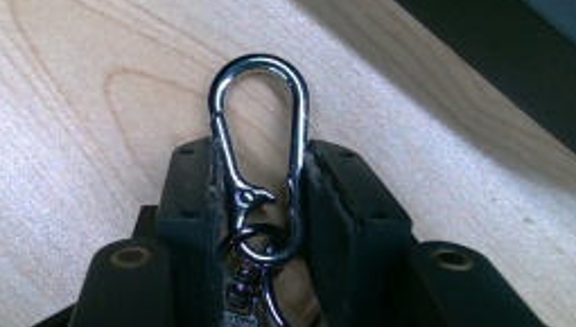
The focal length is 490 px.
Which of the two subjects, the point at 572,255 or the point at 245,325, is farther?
the point at 572,255

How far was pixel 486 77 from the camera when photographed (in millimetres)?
116

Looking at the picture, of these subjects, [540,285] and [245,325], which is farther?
[540,285]

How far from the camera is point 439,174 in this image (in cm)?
11.6

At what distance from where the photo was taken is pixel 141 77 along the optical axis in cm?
10.8

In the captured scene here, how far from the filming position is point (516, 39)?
9.7 centimetres

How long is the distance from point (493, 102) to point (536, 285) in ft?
0.139

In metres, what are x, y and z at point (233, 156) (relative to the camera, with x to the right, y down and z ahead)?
(-0.011, -0.001, 0.099)

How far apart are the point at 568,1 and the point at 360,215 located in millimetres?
82

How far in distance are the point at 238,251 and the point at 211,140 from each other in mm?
24

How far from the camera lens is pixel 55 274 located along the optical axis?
0.104 meters

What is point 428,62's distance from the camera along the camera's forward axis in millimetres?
116

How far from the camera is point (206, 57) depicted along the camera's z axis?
11.0cm

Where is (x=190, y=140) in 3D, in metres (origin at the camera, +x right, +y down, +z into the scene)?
(-0.022, -0.005, 0.109)

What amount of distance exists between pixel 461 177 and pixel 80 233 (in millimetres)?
87

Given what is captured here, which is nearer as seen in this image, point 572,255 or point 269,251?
point 269,251

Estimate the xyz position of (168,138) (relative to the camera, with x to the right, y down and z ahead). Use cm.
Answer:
(-2.7, -0.6, 10.8)

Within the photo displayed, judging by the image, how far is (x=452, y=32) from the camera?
0.360 ft

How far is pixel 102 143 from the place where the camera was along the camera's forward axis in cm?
10.6

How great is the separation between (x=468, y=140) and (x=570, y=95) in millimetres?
22
